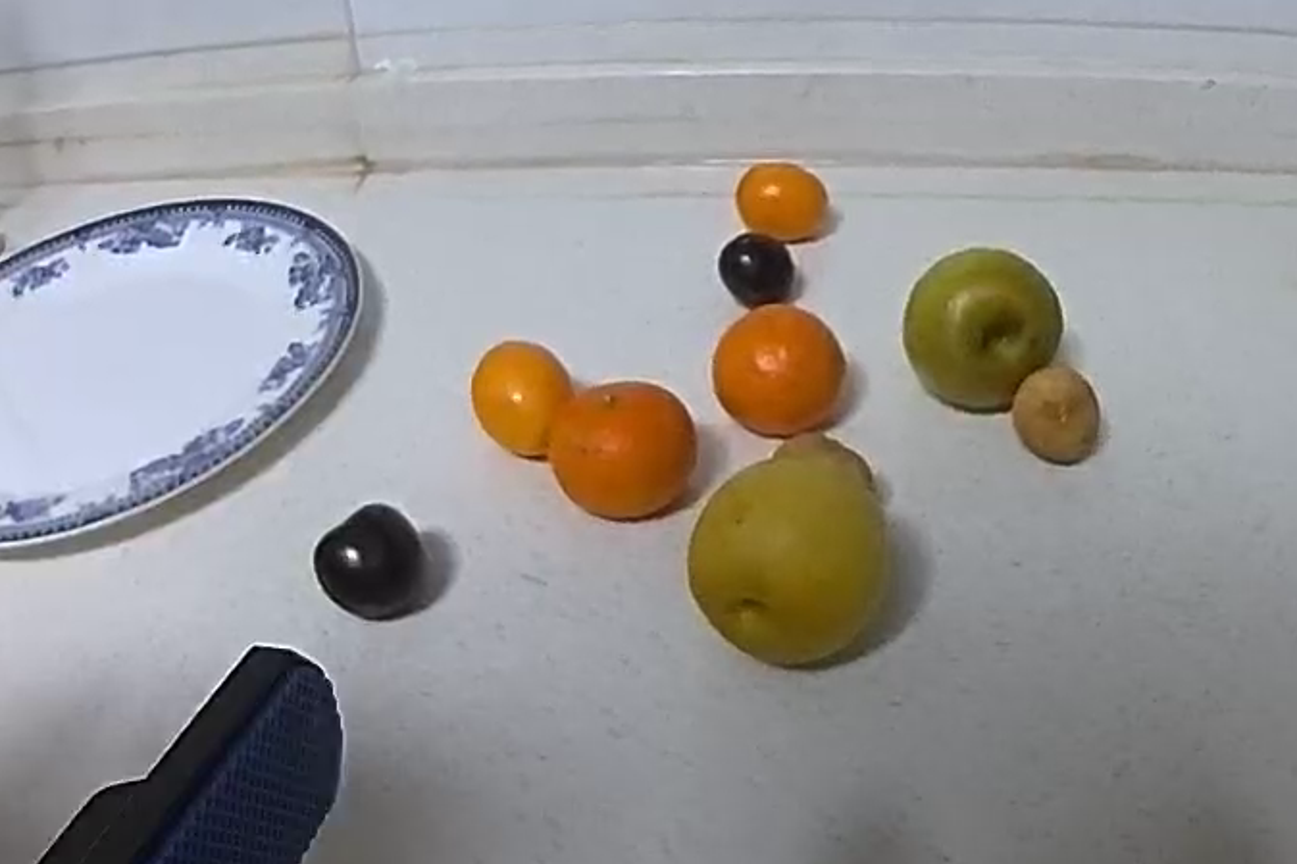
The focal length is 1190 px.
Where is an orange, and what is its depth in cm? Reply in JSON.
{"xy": [772, 362], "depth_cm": 34.8}
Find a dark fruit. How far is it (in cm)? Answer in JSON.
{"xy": [762, 258], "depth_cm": 41.3}
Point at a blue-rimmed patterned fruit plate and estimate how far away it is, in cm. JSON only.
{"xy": [131, 355], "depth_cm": 39.4}
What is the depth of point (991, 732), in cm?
26.6
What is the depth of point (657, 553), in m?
0.32
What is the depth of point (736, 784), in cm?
25.4
